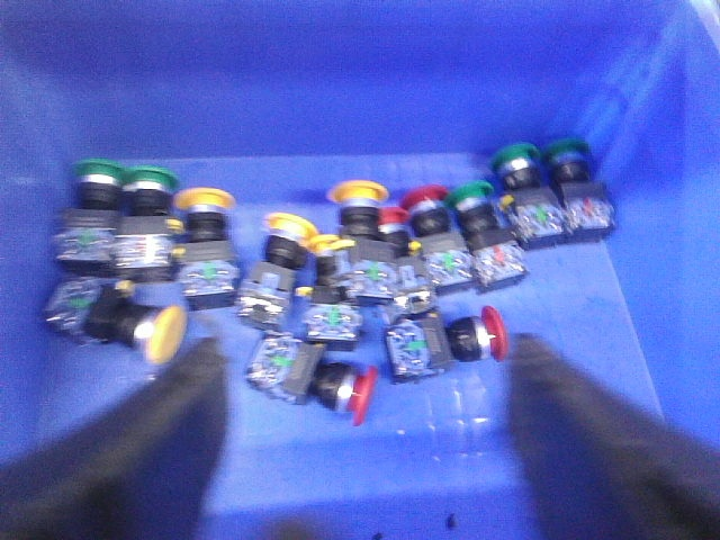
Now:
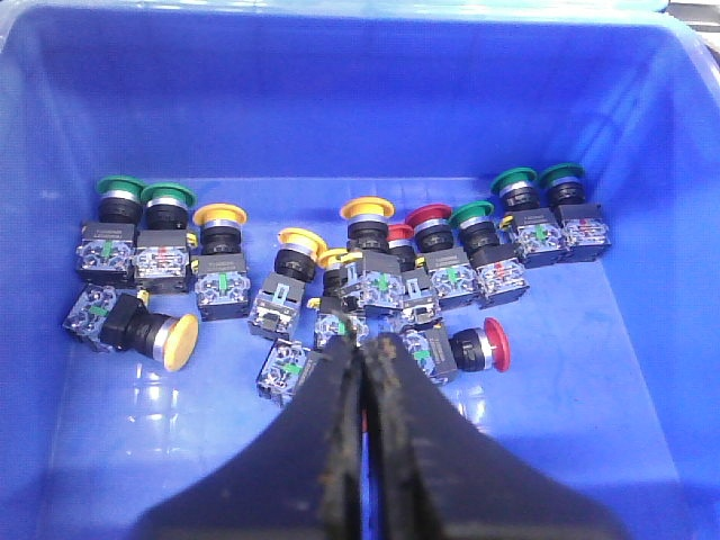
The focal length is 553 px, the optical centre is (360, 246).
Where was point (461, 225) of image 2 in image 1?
[459, 207]
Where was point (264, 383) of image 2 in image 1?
[254, 375]
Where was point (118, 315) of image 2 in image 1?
[101, 307]
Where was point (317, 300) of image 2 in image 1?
[309, 289]
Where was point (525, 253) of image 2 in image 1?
[526, 236]
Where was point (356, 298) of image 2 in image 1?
[347, 288]
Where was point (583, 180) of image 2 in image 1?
[587, 157]
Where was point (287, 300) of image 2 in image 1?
[276, 290]
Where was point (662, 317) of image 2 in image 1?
[667, 302]
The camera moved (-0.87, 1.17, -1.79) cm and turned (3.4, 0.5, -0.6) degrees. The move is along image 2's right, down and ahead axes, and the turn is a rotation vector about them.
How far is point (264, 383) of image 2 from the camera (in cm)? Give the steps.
Match in image 1: (254, 375)
Lens distortion: small
Corrected for the turn = (254, 375) rotated by (-3.4, -0.5, 0.6) degrees = (246, 409)
Disparity in y = 409 - 383 = 26 px
Pixels from centre = 409 - 246 = 163 px
Depth = (focal length * move down - pixels from centre * move ahead) / disparity = (553 * 1.17 - 163 * (-1.79)) / 26 = (647.01 - (-291.77)) / 26 = 938.78 / 26 = 36.1 cm
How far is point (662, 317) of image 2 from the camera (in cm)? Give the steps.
Match in image 1: (667, 302)
Lens distortion: small
Corrected for the turn = (667, 302) rotated by (-3.4, -0.5, 0.6) degrees = (662, 338)
Disparity in y = 338 - 317 = 21 px
Pixels from centre = 338 - 246 = 92 px
Depth = (focal length * move down - pixels from centre * move ahead) / disparity = (553 * 1.17 - 92 * (-1.79)) / 21 = (647.01 - (-164.68)) / 21 = 811.69 / 21 = 38.7 cm
